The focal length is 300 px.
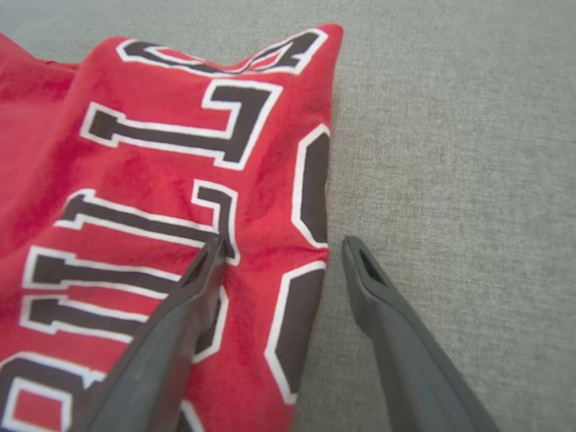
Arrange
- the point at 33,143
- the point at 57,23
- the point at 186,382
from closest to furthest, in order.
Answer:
the point at 186,382, the point at 33,143, the point at 57,23

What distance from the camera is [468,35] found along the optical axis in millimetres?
149

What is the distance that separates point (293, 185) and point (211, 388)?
64 millimetres

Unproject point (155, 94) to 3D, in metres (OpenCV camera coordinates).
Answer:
(-0.046, -0.042, 0.105)

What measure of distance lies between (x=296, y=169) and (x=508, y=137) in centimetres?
8.3

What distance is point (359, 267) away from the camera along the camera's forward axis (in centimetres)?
8.8

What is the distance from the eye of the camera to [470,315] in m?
0.081

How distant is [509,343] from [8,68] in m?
0.223

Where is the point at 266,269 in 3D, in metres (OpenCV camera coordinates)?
(-0.007, 0.017, 0.091)

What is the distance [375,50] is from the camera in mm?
153

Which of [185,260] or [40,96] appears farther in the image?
[40,96]

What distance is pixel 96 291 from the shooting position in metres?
0.091

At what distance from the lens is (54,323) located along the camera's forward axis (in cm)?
8.4

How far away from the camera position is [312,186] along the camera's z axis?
0.320 ft

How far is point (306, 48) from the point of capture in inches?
4.05

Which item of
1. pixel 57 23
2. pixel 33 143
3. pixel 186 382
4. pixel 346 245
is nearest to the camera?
pixel 186 382

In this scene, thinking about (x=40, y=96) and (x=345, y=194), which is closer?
(x=345, y=194)

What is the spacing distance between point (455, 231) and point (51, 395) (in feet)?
0.415

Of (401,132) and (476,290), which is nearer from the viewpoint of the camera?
(476,290)

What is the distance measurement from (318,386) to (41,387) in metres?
0.074

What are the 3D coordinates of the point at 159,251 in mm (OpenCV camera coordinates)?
(-43, 12, 98)

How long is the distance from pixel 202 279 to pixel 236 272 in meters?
0.013

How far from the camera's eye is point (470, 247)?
0.300 feet
